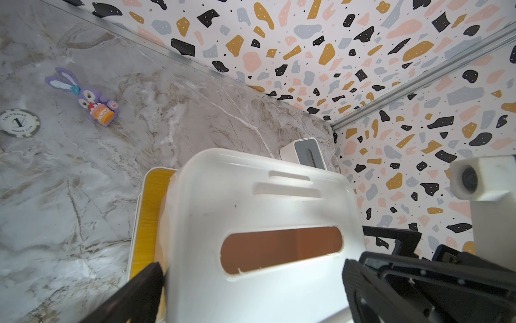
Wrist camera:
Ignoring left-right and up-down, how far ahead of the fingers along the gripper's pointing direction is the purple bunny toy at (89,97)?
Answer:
Around 10.0 inches
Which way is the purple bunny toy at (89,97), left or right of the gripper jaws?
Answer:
Left
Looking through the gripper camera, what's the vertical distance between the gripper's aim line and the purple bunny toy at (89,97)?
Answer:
Up by 2.0 inches
